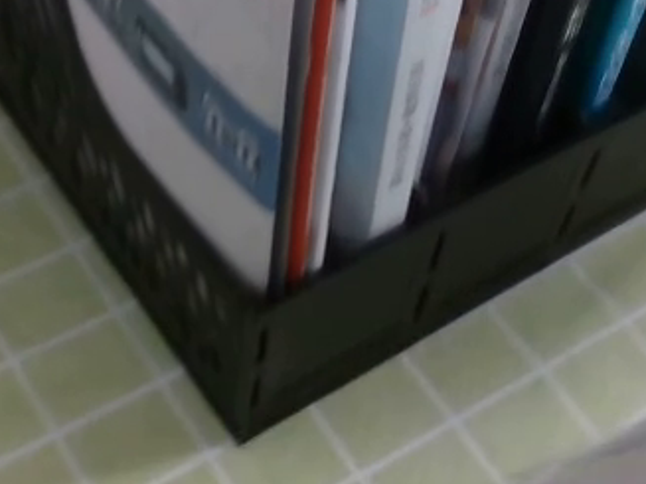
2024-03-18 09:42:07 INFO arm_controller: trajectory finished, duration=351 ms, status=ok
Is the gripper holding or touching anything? No gripper or grasp is visible.
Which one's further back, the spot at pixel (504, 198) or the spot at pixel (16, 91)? Probably the spot at pixel (16, 91).
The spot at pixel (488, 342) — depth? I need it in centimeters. Roughly 54.0 centimetres from the viewpoint.
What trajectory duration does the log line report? 351 ms
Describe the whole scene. A dark container with slotted sides holds several thin, upright items that look like books or booklets, in white, blue, red and other colours. It sits on a light green surface with a grid of pale lines. The picture is somewhat blurry.
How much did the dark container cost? I can't tell what the container cost from a photo.
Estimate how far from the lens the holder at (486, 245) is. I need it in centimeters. Somewhere near 49.2 centimetres.
